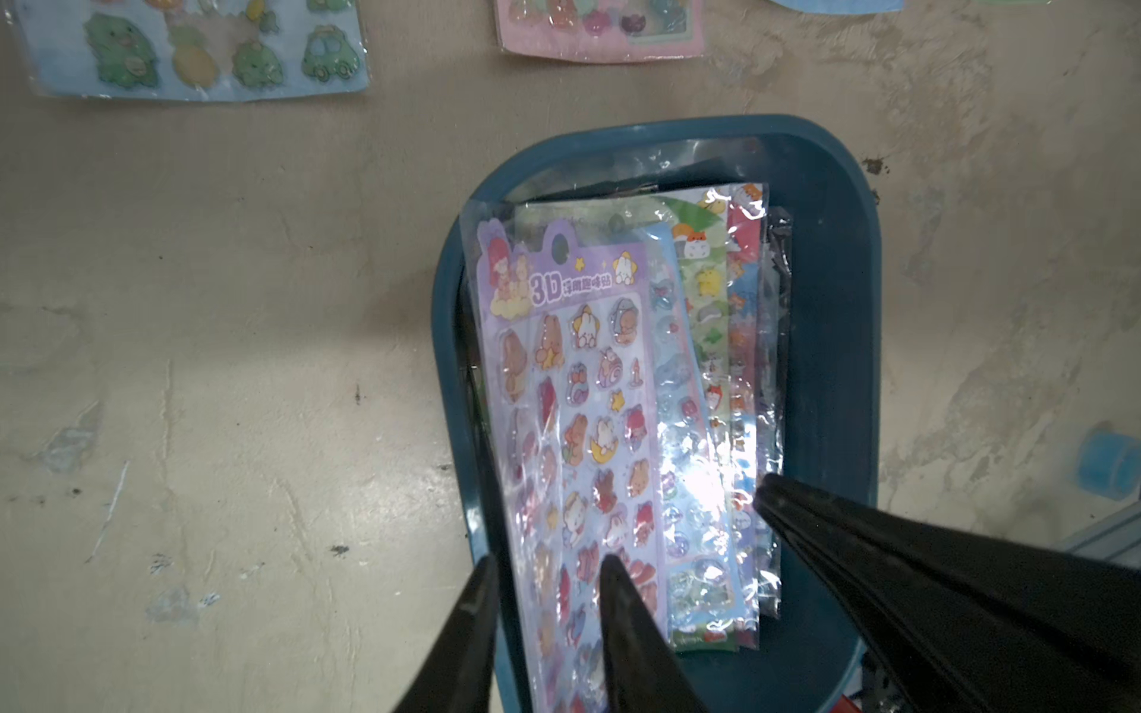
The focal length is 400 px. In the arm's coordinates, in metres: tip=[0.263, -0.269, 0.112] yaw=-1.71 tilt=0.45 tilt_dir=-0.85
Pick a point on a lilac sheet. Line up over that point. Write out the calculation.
Lilac sheet: at (587, 401)
Spot straight below the gripper: (552, 571)
Offset right in the image ≈ 0.032 m
Offset up in the image ≈ 0.022 m
Image right, in the arm's axes = (cos(yaw), sin(yaw)) = (cos(-1.71), sin(-1.71)) = (-0.139, -0.990)
Image up, in the arm's axes = (-sin(yaw), cos(yaw)) = (0.990, -0.139)
Move = offset right × image right + offset up × image up = 0.032 × (-0.139, -0.990) + 0.022 × (0.990, -0.139) = (0.017, -0.035) m
Goal = tip + move = (0.263, -0.269) + (0.017, -0.035) = (0.280, -0.304) m
Length of the move = √(0.017² + (-0.035)²) = 0.039 m
Lined up before moving (within 0.02 m)? 0.039 ≥ 0.02, so no
